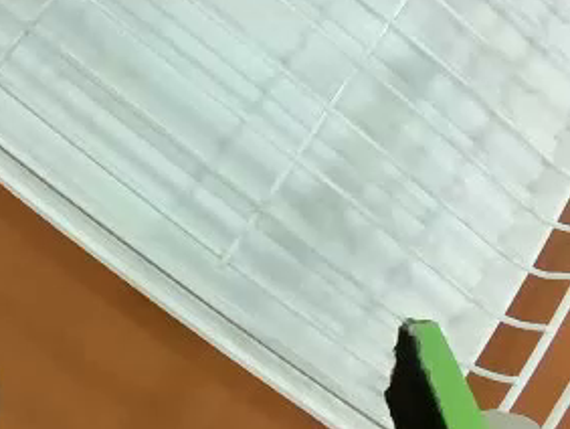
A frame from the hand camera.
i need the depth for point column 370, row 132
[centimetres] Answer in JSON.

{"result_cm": 32.2}

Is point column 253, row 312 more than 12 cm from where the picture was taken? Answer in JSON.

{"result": true}

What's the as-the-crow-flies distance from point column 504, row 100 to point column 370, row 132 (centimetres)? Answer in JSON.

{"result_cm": 7.1}

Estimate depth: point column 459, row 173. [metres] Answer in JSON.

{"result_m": 0.330}

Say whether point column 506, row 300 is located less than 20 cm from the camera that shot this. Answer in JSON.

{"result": false}

